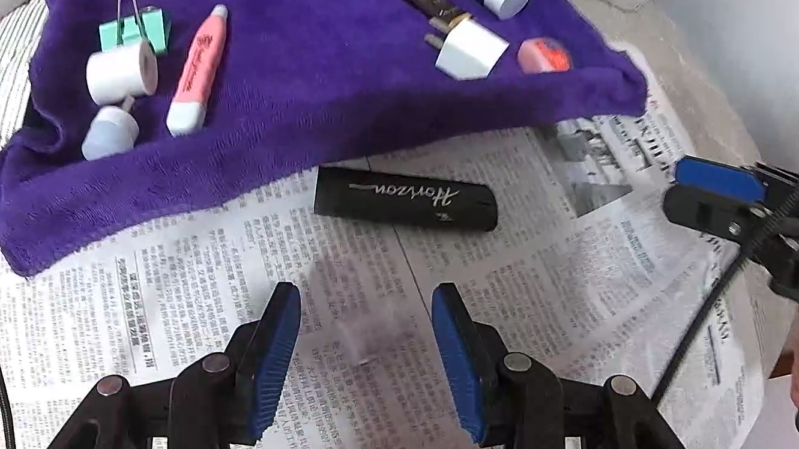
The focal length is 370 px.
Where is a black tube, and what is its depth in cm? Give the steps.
Pixel: (405, 199)
Edge pixels: (315, 189), (497, 211)
Apparent size = √((497 − 315)² + (211 − 189)²) = 183 px
Actual size ≈ 7.9 cm
Distance = focal length × actual size ÷ apparent size = 370 × 7.9 ÷ 183 = 16.0 cm
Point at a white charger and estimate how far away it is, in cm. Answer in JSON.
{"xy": [471, 52], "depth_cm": 17.1}
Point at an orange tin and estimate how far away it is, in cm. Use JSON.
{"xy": [544, 56], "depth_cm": 18.9}
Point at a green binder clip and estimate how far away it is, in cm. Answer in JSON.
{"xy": [134, 28], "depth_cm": 15.9}
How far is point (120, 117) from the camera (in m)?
0.133
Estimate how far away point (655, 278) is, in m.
0.161
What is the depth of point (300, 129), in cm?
13.4
